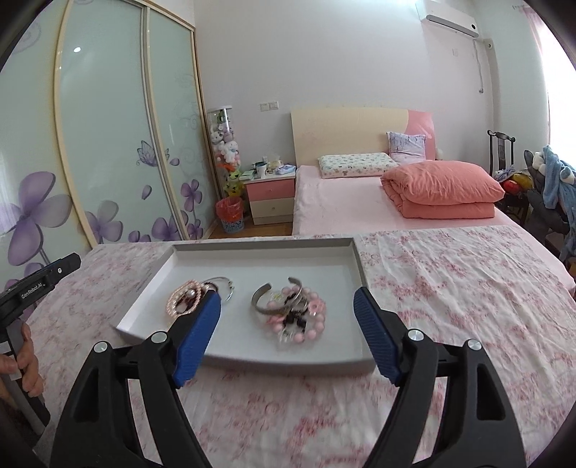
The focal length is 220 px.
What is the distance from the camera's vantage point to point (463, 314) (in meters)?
0.201

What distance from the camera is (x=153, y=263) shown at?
39.6cm

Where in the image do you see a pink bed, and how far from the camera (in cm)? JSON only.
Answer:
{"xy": [341, 202], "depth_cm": 130.3}

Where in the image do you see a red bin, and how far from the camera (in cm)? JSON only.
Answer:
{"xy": [229, 212], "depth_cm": 196.1}

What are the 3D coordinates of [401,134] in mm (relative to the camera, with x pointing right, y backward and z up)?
(1098, -1788, 960)

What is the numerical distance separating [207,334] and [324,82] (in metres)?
2.265

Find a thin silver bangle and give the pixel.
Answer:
(231,286)

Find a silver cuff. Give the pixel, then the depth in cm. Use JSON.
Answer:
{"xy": [264, 295], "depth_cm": 29.5}

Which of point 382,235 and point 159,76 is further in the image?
point 159,76

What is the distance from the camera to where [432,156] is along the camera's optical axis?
1.827 metres

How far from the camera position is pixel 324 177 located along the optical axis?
170.8cm

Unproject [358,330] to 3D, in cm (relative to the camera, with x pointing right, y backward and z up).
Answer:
(7.9, -22.2, -10.8)

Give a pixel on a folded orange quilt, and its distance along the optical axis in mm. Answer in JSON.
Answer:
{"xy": [443, 194], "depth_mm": 904}

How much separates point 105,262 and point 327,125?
202.1cm

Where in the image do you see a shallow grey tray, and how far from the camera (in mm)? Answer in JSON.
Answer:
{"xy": [266, 248], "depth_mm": 360}

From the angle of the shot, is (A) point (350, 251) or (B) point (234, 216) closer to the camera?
(A) point (350, 251)

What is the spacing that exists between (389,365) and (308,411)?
0.469 feet

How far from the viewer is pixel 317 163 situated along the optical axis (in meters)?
2.059

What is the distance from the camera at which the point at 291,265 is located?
0.343 m

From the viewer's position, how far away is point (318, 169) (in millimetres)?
1951

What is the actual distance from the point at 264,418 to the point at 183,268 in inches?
11.58

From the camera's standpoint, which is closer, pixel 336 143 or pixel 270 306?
pixel 270 306

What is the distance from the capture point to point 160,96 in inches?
48.72
